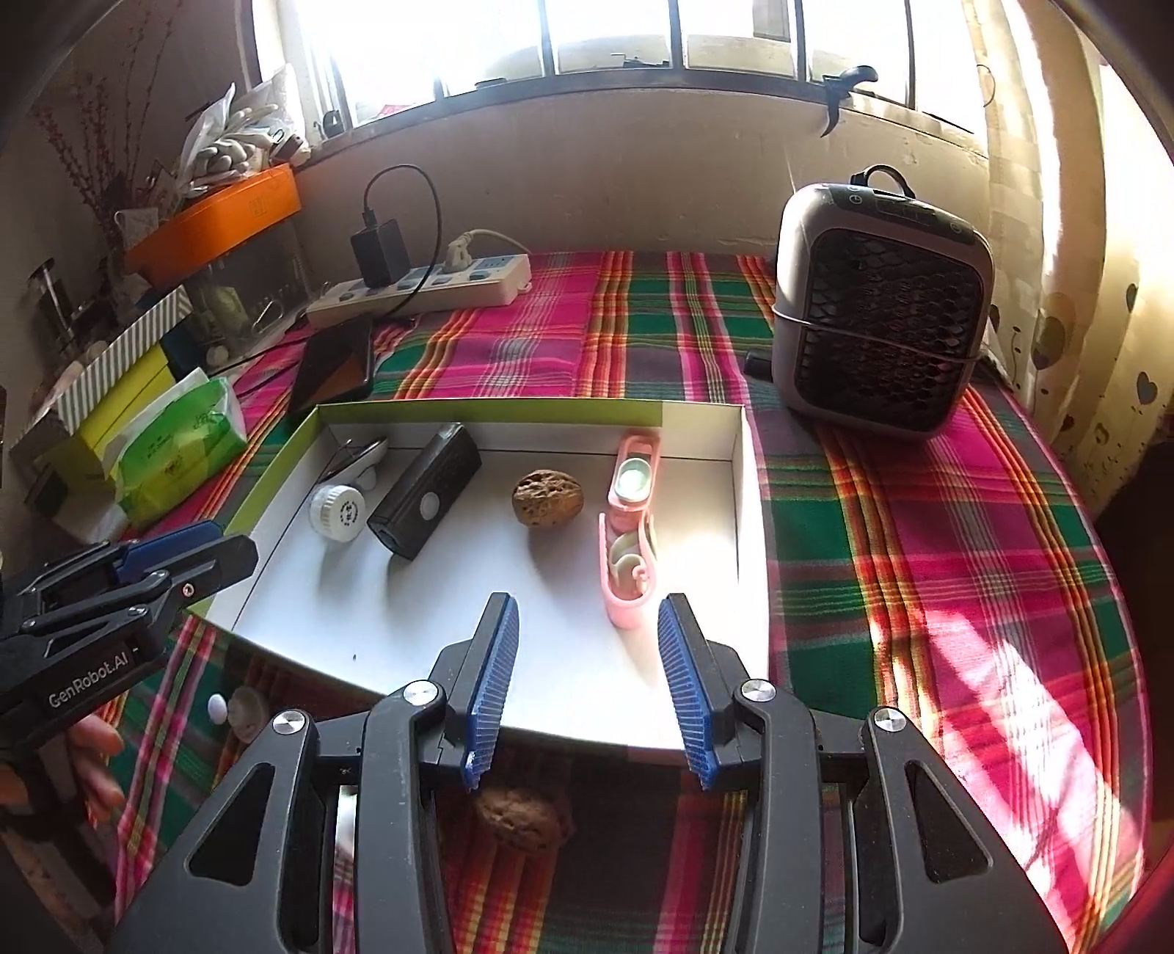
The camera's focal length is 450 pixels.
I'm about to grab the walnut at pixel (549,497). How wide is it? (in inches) roughly 1.2 in
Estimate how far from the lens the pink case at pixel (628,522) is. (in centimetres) roughly 17.9 cm
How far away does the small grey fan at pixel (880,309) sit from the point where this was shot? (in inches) roughly 6.6 in
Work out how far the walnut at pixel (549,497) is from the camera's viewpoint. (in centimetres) roughly 18.2 cm
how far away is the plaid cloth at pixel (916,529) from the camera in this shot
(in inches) roughly 7.0 in
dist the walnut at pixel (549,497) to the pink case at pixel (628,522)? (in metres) roughly 0.033 m
